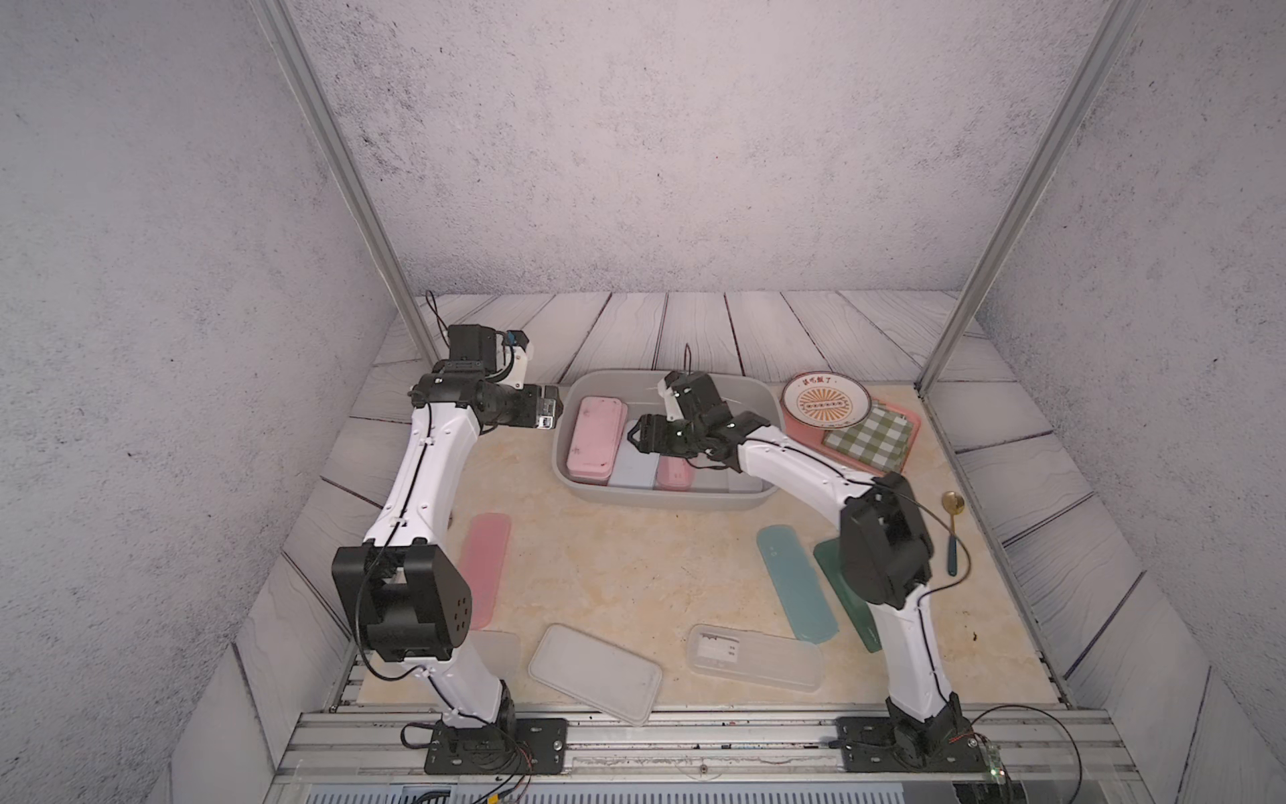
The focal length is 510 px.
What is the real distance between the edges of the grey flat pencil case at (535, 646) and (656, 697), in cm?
20.9
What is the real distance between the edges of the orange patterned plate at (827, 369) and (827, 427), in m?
0.169
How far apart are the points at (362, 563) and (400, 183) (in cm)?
74.1
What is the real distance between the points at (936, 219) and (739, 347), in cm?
45.8
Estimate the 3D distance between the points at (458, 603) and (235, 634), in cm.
39.2
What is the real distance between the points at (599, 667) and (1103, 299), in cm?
96.6
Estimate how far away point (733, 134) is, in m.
0.850
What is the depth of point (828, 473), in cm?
60.1
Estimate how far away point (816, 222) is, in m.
0.962
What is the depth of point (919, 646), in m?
0.597
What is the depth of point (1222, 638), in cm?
61.5
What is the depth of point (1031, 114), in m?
0.825
